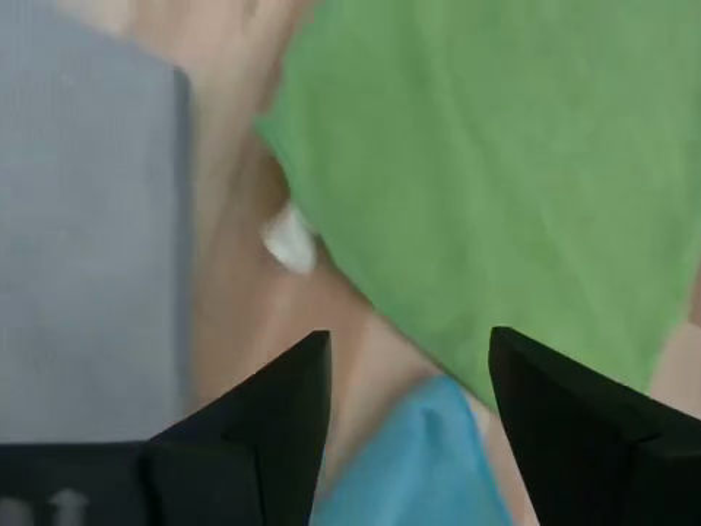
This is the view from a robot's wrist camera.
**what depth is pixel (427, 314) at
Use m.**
Looks like 0.23 metres.

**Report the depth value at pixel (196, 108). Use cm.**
That's 19 centimetres.

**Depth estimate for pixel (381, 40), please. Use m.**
Somewhere near 0.22 metres.

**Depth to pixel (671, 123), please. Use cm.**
That's 31 centimetres.

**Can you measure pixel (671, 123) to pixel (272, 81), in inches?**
It's about 11 inches.

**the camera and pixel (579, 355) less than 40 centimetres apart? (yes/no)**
Yes

